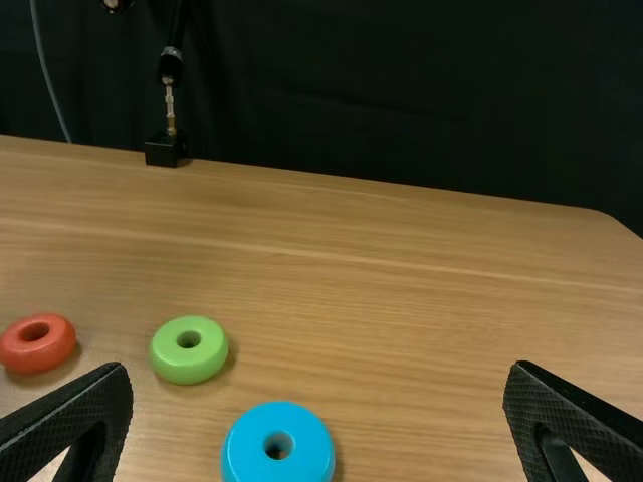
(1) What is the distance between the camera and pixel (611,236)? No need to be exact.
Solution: 55 centimetres
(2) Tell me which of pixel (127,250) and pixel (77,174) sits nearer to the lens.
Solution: Pixel (127,250)
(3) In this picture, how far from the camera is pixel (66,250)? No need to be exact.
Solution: 37 centimetres
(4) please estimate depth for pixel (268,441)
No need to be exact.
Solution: 22 centimetres
